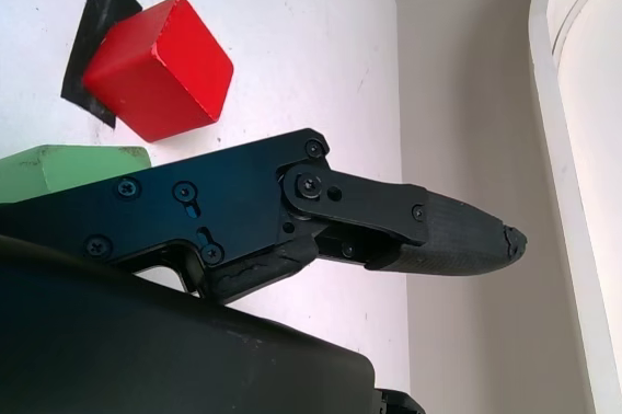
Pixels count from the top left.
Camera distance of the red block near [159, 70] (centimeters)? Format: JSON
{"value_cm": 19.8}

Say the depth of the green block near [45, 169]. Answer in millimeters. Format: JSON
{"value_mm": 139}

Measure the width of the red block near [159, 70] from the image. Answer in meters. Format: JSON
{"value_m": 0.065}

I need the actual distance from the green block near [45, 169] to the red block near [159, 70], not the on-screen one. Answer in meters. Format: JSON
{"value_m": 0.083}

